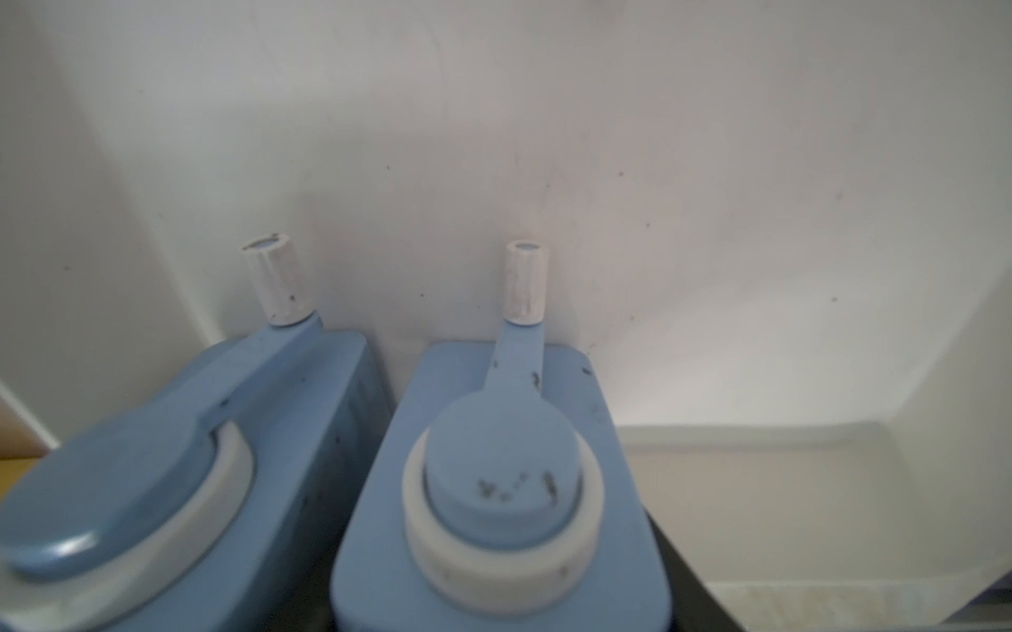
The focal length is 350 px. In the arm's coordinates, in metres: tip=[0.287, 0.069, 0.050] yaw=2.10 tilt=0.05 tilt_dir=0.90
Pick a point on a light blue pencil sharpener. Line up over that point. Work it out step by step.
Light blue pencil sharpener: at (174, 521)
Going straight down, the gripper lands at: (495, 397)
Gap right in the picture ≈ -0.053 m
Gap up in the picture ≈ 0.034 m (measured parallel to the ground, though from here the point appears below the landing spot)
Picture right, in the arm's axes = (cos(yaw), sin(yaw)) = (cos(2.10), sin(2.10)) = (-0.505, 0.863)
Picture up, in the arm's axes = (-sin(yaw), cos(yaw)) = (-0.863, -0.505)
Move = gap right × picture right + gap up × picture up = -0.053 × (-0.505, 0.863) + 0.034 × (-0.863, -0.505) = (-0.003, -0.063) m
Target = tip + move = (0.287, 0.069) + (-0.003, -0.063) = (0.284, 0.006) m
Distance to move = √((-0.003)² + (-0.063)²) = 0.063 m
Lined up before moving (within 0.02 m)? 0.063 ≥ 0.02, so no
